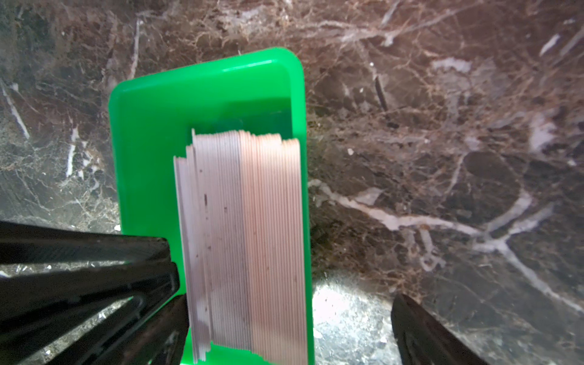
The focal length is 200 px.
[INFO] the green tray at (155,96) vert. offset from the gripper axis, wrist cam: 3.2 inches up
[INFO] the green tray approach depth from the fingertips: 1.8 inches
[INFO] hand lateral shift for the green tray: 2.5 inches left
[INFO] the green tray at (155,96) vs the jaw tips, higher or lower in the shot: higher
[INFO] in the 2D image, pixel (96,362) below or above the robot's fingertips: below
